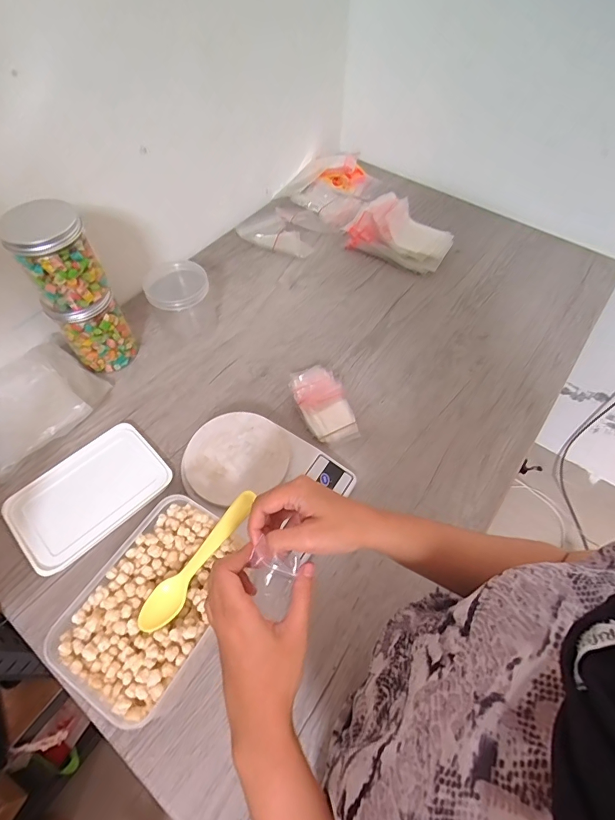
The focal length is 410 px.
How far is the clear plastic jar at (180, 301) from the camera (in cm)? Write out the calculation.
Opposite edges: (167, 263), (192, 339)
Physical size parallel to the image plane: about 13.1 cm
Size in the image = sqrt((192 - 167)^2 + (339 - 263)^2) = 80 px
Depth = focal length * physical size / size in the image = 410 * 13.1 / 80 = 67.1 cm
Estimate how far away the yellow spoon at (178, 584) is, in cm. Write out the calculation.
Opposite edges: (249, 491), (143, 632)
Physical size parallel to the image plane: about 17.6 cm
Size in the image = sqrt((249 - 143)^2 + (632 - 491)^2) = 176 px
Depth = focal length * physical size / size in the image = 410 * 17.6 / 176 = 41.0 cm
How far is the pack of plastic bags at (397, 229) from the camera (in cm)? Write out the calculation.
Opposite edges: (355, 216), (449, 250)
Physical size parallel to the image plane: about 19.1 cm
Size in the image = sqrt((449 - 355)^2 + (250 - 216)^2) = 100 px
Depth = focal length * physical size / size in the image = 410 * 19.1 / 100 = 78.3 cm
